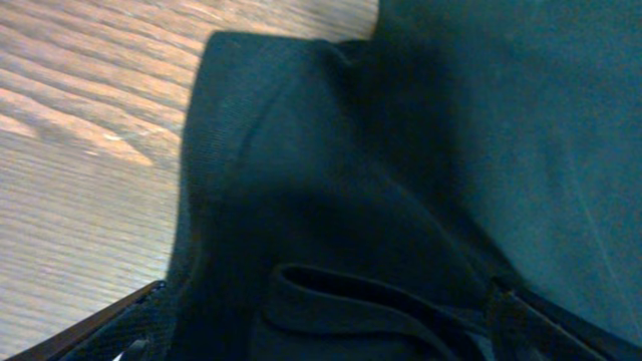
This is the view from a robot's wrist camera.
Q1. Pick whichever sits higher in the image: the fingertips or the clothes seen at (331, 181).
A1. the clothes seen at (331, 181)

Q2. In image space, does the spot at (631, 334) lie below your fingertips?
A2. yes

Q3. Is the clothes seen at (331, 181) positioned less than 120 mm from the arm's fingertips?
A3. yes

